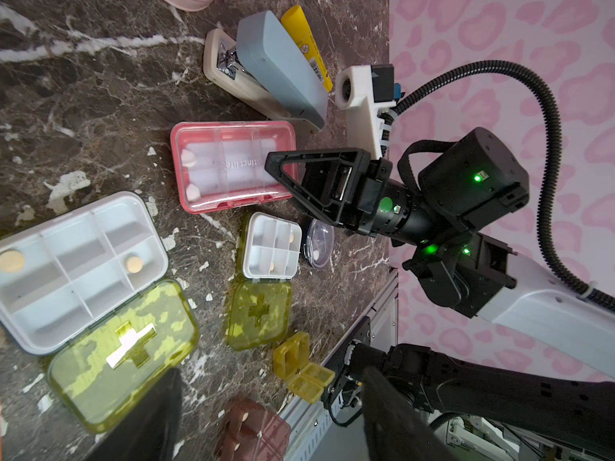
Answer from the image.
**Question:** Which is nearer in depth, the point at <234, 224> or the point at <20, 73>?
Options: the point at <234, 224> | the point at <20, 73>
**Answer:** the point at <20, 73>

**Question:** Give me the depth of the point at <23, 32>.
Options: 13 cm | 59 cm | 128 cm | 27 cm
**Answer:** 13 cm

**Question:** Straight-line distance, the point at <231, 283> to the point at <205, 212>?
Options: 12 cm | 5 cm | 8 cm | 3 cm
**Answer:** 8 cm

**Question:** Compare the depth of the point at <511, 352> and the point at <205, 212>. Which is farther?
Options: the point at <511, 352> | the point at <205, 212>
**Answer:** the point at <511, 352>

**Question:** Which is nearer in depth, the point at <3, 99> or the point at <231, 283>?
Options: the point at <3, 99> | the point at <231, 283>
**Answer:** the point at <3, 99>

